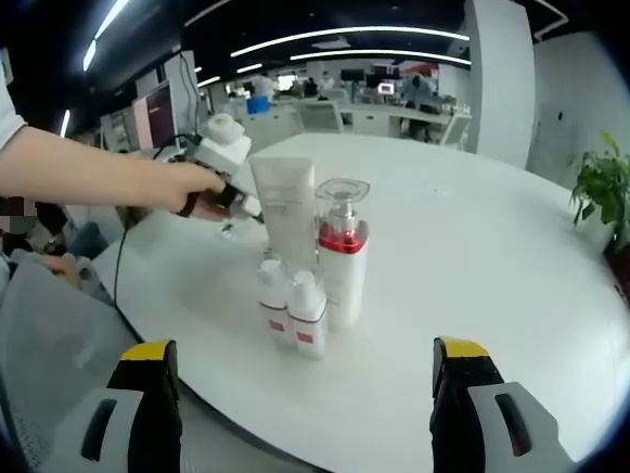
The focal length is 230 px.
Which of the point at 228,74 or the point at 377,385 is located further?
the point at 228,74

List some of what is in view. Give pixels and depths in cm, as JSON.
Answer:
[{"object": "tall white tube", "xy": [283, 203], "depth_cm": 19.8}, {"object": "red collar", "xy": [339, 240], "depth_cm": 18.4}, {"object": "round white table", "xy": [481, 305], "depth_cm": 24.9}]

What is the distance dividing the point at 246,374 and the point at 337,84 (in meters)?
5.358

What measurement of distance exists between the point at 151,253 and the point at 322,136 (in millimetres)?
985

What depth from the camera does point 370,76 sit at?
3956 millimetres

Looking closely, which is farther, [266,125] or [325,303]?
[266,125]

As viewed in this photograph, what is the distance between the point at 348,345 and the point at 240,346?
0.412ft

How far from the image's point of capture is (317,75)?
4231mm

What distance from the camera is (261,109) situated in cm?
281.0

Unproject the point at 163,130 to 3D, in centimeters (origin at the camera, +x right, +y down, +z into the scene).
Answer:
(-48.9, -35.1, 57.3)

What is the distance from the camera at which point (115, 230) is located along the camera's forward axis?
2.270 feet

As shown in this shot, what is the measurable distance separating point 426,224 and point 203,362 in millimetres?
437

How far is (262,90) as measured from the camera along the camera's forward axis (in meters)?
3.549

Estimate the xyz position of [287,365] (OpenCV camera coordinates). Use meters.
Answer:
(-0.028, 0.138, 0.219)

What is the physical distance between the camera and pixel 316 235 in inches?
8.06

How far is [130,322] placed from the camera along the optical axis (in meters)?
0.256

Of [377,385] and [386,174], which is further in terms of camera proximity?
[386,174]

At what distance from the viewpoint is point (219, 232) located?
0.439m
